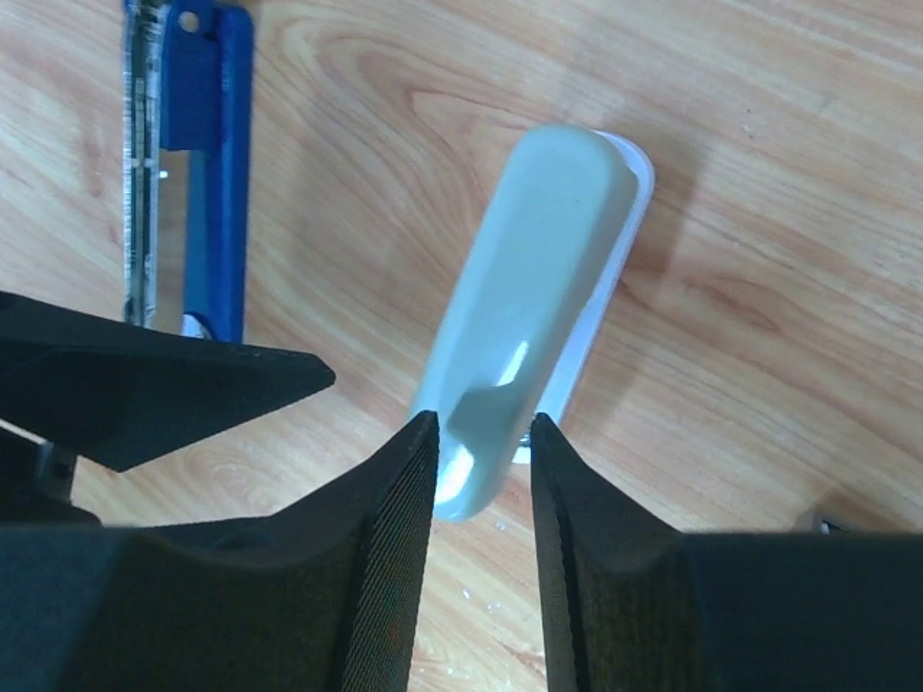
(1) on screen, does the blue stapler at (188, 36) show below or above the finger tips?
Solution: Above
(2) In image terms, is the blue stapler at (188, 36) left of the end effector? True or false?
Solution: True
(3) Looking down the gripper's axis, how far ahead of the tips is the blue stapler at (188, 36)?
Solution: About 4.8in
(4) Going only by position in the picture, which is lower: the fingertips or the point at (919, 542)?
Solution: The point at (919, 542)
